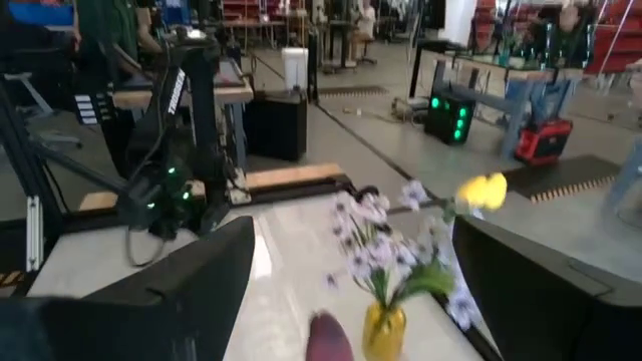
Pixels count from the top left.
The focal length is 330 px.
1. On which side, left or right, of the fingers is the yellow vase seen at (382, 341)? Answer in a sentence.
Relative to my fingers, the yellow vase seen at (382, 341) is on my right.
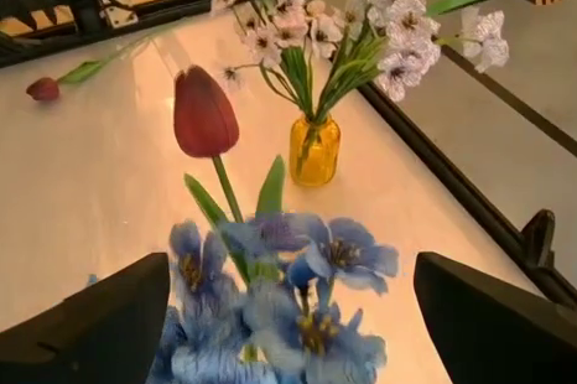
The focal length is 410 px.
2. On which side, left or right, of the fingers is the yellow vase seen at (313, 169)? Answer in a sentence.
Relative to my fingers, the yellow vase seen at (313, 169) is on my right.
